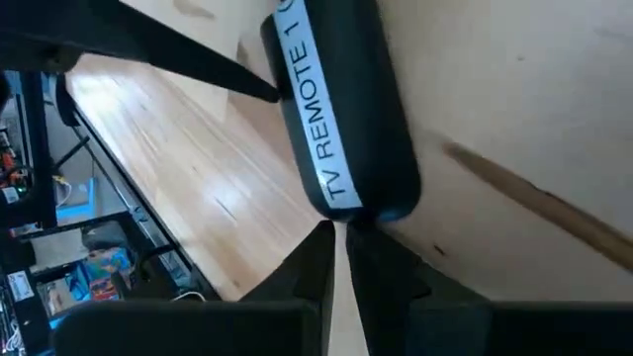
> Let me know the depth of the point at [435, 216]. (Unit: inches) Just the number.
3.4
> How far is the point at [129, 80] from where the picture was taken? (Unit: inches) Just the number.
8.2
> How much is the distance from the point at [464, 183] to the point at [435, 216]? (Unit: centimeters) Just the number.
1.2
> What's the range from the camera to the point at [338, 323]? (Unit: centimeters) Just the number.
11.6
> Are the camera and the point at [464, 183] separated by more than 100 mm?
No.
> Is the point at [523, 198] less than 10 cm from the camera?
Yes.
